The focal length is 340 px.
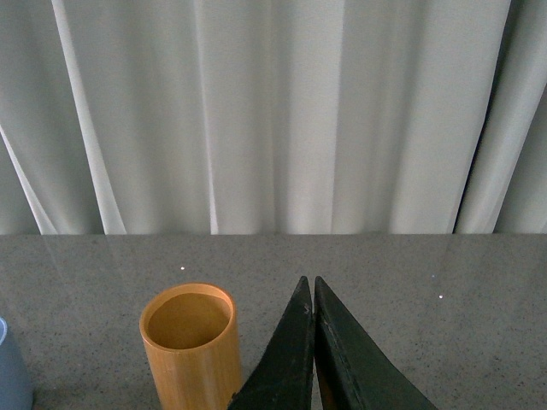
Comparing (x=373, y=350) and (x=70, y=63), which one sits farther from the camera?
(x=70, y=63)

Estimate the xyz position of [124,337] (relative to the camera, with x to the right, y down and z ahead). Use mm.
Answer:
(-191, 164, 430)

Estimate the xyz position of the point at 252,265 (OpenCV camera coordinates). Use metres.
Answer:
(-0.035, 0.091, 0.554)

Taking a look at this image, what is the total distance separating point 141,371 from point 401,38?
21.82 inches

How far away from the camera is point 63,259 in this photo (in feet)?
1.873

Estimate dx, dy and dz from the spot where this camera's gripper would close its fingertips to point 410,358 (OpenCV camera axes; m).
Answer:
(0.155, 0.155, 0.301)

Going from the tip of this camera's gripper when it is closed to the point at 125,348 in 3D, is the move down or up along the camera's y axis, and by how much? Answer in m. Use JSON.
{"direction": "down", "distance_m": 0.149}

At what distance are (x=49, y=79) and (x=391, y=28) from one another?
0.518 meters

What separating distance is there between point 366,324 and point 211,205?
32.4cm

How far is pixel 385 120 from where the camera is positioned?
1.788ft

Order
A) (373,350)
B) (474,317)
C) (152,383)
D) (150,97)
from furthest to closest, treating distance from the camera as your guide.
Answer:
(150,97), (474,317), (152,383), (373,350)

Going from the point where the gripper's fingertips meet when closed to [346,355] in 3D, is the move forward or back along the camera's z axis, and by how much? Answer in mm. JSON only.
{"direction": "back", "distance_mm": 32}

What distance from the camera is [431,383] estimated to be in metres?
0.374

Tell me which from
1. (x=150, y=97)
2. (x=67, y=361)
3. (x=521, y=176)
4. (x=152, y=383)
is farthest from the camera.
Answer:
(x=521, y=176)

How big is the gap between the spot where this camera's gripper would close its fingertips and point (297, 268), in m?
0.451

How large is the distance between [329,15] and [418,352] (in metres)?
0.442

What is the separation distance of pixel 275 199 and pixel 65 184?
371 millimetres

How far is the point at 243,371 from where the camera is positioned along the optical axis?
388mm

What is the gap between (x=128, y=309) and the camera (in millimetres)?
472

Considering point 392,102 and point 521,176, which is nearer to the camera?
point 392,102

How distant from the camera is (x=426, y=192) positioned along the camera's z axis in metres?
0.590

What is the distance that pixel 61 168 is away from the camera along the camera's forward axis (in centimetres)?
57.7

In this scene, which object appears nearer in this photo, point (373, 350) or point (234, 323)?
point (373, 350)

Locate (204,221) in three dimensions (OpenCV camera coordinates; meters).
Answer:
(-0.131, 0.023, 0.647)

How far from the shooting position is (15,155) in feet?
1.770

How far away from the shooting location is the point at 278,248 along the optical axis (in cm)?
59.1

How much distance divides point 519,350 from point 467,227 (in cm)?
26.7
